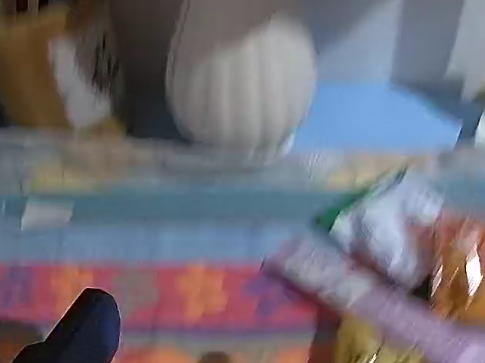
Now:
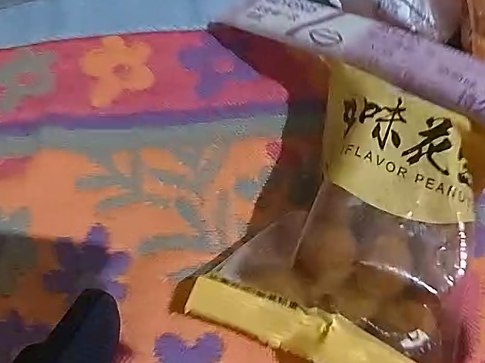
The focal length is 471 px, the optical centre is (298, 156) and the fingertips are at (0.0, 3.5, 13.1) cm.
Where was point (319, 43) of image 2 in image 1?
[336, 302]
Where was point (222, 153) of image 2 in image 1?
[274, 357]
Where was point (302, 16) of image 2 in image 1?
[326, 272]
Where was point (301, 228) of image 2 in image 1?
out of view
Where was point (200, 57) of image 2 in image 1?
[258, 289]
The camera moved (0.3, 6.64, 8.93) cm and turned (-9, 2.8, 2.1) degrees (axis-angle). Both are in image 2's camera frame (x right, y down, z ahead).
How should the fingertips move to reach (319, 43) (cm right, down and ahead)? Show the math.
Same point in image 1: (336, 302)
Lens distortion: small
Without the rotation = (336, 302) rotated by (9, -2.8, -2.1) degrees = (316, 223)
Parallax in y = 223 - 43 = 180 px
Pixels from centre = 223 - 156 = 67 px
Depth = (focal length × move down - pixels from centre × move ahead) / parallax = (471 × 6.64 - 67 × 8.93) / 180 = (3127.44 - 598.31) / 180 = 2529.13 / 180 = 14.1 cm
Right of the camera = (x - centre x) × depth / focal length = (319 - 298) × 14.1 / 471 = 0.6 cm
Down from the camera = (y - centre y) × depth / focal length = (43 - 156) × 14.1 / 471 = -3.4 cm
From the fingertips = (right, down, depth) - fingertips = (0.6, -3.4, 14.1) - (0.0, 3.5, 13.1) = (0.6, -6.9, 1.0) cm
Would the fingertips close on that exact spot? no
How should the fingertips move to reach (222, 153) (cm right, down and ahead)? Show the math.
Same point in image 1: (274, 357)
Lens distortion: too large to triangulate
Depth ≈ 14.3 cm
Right of the camera = (x - centre x) × depth / focal length = (222 - 298) × 14.3 / 471 = -2.3 cm
Down from the camera = (y - centre y) × depth / focal length = (153 - 156) × 14.3 / 471 = -0.1 cm
From the fingertips = (right, down, depth) - fingertips = (-2.3, -0.1, 14.3) - (0.0, 3.5, 13.1) = (-2.3, -3.6, 1.2) cm
Would the fingertips close on that exact spot? no
